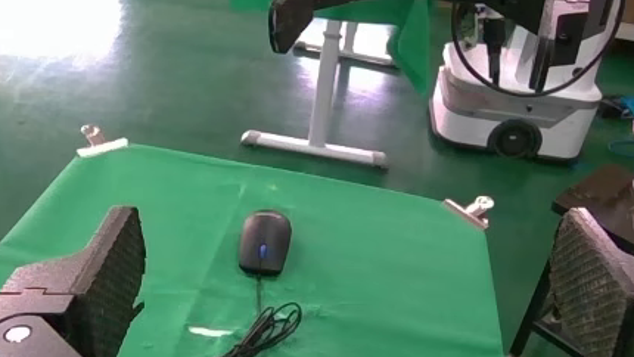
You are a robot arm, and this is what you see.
estimated width of the mouse	6.1 cm
